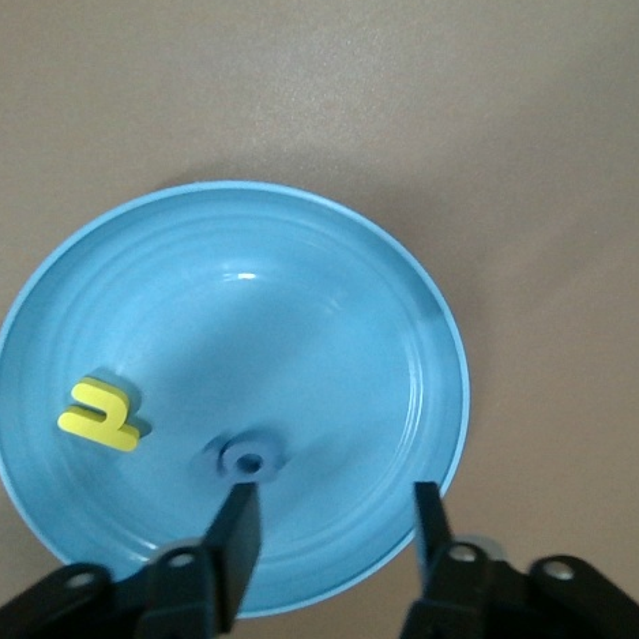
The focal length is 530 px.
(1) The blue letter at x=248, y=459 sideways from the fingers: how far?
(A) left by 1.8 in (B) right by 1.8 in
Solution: (A) left by 1.8 in
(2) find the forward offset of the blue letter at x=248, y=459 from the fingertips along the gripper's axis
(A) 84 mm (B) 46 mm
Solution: (A) 84 mm
